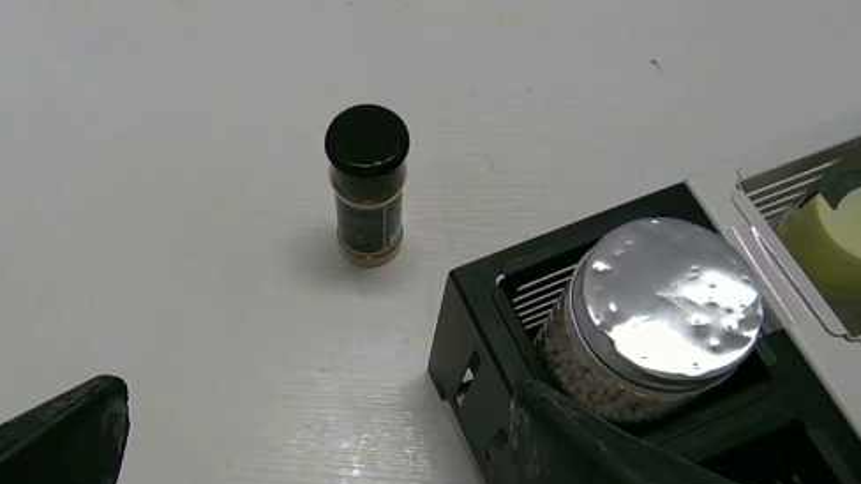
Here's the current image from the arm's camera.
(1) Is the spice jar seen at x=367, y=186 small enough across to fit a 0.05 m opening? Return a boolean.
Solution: True
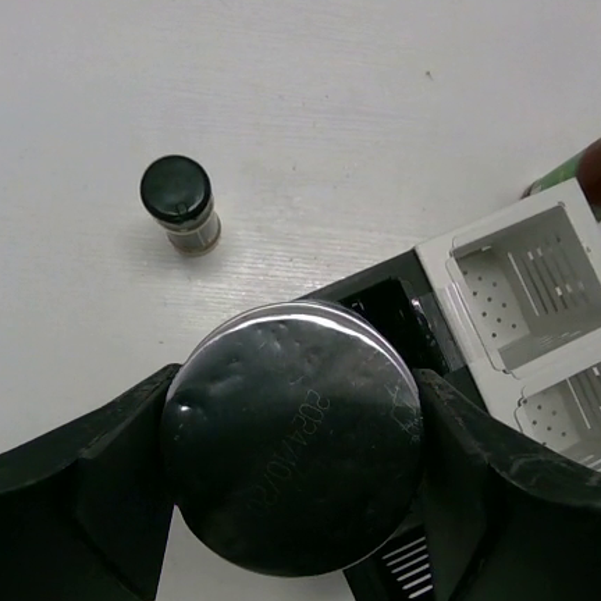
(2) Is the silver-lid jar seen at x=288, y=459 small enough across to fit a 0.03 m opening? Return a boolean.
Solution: False
